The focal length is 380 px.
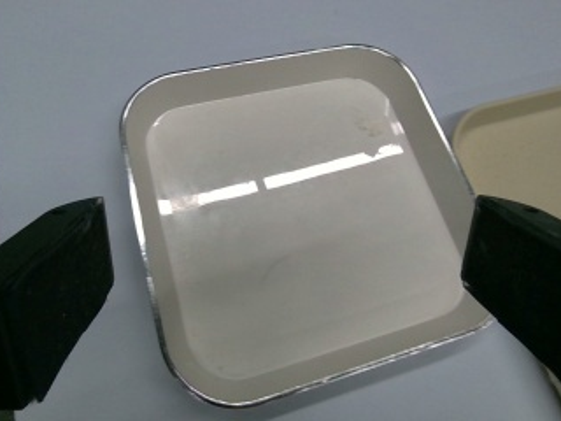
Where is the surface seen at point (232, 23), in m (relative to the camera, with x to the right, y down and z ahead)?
(-0.027, -0.104, 0.209)

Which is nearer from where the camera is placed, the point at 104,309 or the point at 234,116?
the point at 104,309

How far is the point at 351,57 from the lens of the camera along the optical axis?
0.204 meters

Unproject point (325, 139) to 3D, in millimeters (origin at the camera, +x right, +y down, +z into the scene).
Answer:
(22, -36, 194)

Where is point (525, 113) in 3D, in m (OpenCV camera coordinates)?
(0.133, -0.053, 0.213)

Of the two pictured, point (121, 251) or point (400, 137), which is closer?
point (121, 251)

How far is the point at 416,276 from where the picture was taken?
0.177 meters

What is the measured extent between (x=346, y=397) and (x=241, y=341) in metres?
0.047

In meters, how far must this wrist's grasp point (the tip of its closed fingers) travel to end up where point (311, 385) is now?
0.065

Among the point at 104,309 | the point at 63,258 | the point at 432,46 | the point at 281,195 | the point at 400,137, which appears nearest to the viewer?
the point at 63,258

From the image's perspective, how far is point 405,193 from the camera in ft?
0.626

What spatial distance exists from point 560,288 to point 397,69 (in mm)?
161

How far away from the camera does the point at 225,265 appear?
6.44 inches

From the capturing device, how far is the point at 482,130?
20.6 centimetres

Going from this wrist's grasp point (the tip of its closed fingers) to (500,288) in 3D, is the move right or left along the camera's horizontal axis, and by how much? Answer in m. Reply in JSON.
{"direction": "right", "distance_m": 0.042}

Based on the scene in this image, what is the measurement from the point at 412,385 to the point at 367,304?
1.42 inches

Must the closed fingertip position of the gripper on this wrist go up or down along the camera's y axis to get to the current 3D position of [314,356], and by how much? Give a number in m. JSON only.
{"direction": "down", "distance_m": 0.054}

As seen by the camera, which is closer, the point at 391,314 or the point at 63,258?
the point at 63,258

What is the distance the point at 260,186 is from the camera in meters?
0.179

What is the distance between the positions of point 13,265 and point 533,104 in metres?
0.245

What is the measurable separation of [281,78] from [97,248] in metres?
0.142

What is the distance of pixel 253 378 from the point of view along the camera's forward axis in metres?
0.150

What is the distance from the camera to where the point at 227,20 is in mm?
210

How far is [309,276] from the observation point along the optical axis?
6.62 inches

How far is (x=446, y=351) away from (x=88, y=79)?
0.700 ft

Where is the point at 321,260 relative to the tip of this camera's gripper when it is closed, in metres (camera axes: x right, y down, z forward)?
(0.013, 0.016, 0.059)

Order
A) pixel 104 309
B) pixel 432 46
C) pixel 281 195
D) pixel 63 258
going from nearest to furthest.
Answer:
pixel 63 258 < pixel 104 309 < pixel 281 195 < pixel 432 46
